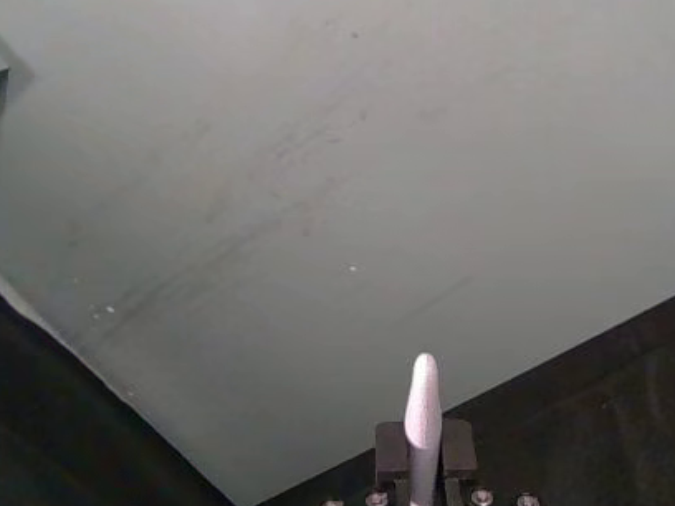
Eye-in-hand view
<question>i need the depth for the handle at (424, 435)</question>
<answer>Roughly 153 mm.</answer>
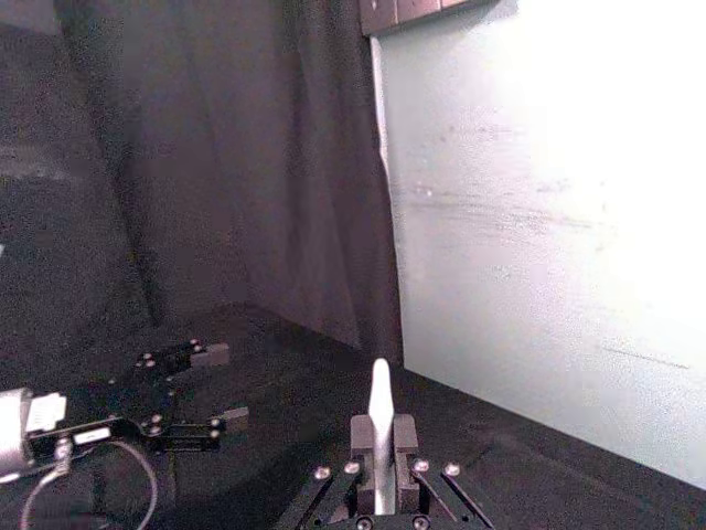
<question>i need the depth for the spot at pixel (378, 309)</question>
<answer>Roughly 932 mm.</answer>
